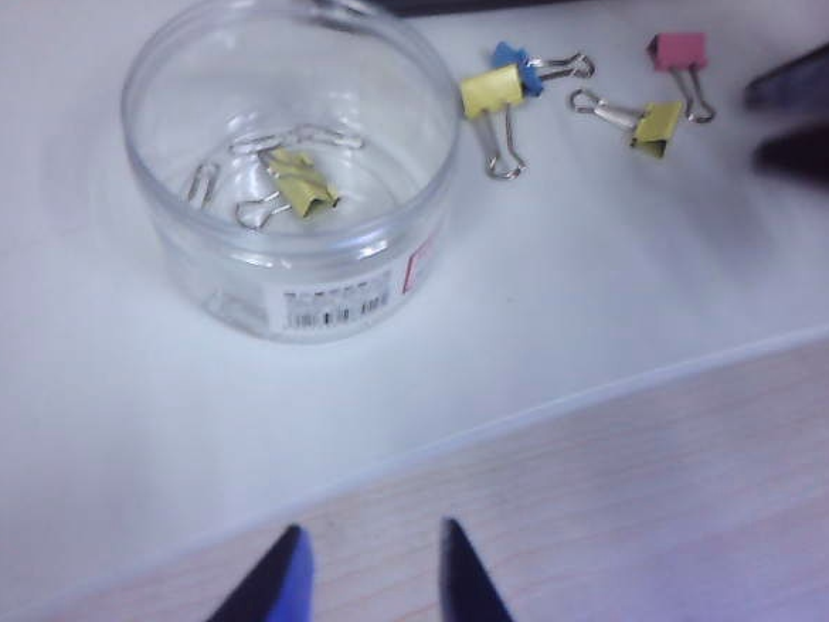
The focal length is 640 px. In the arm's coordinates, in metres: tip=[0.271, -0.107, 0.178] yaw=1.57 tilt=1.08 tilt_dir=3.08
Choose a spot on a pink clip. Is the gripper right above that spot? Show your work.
Pink clip: pixel (675, 51)
Going straight down, the gripper lands at: (358, 618)
Offset right in the picture ≈ 0.130 m
Offset up in the picture ≈ 0.248 m
Picture right, in the arm's axes = (cos(yaw), sin(yaw)) = (cos(1.57), sin(1.57)) = (0.001, 1.000)
Picture up, in the arm's axes = (-sin(yaw), cos(yaw)) = (-1.000, 0.001)
Move = offset right · picture right + offset up · picture up = 0.130 · (0.001, 1.000) + 0.248 · (-1.000, 0.001) = (-0.248, 0.130) m
Goal = tip + move = (0.271, -0.107) + (-0.248, 0.130) = (0.023, 0.023) m
Distance to move = √((-0.248)² + 0.130²) = 0.280 m
Lined up (within 0.02 m)? 0.280 ≥ 0.02, so no
